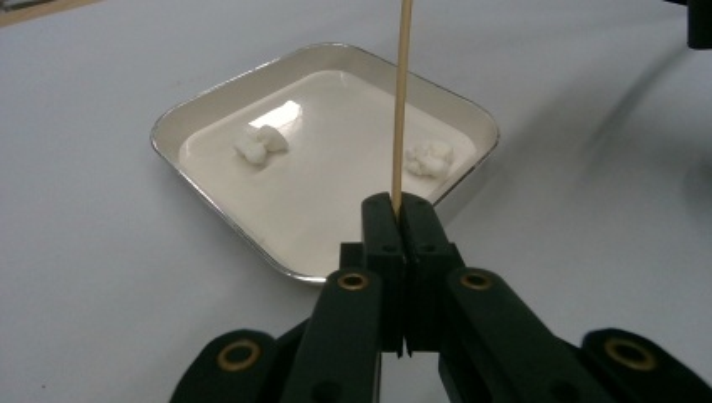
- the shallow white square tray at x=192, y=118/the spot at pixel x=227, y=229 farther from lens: shallow white square tray at x=192, y=118
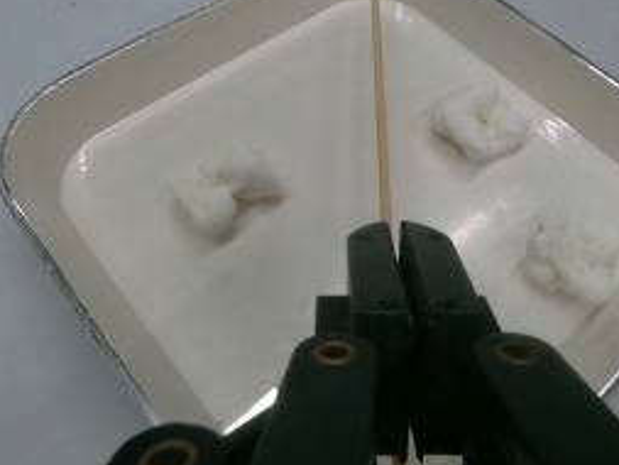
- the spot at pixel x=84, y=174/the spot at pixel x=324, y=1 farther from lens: spot at pixel x=324, y=1
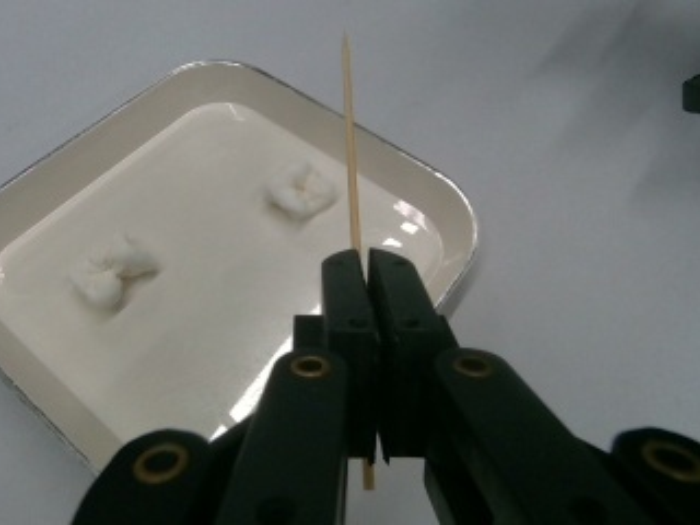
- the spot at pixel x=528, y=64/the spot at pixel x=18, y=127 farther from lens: spot at pixel x=528, y=64
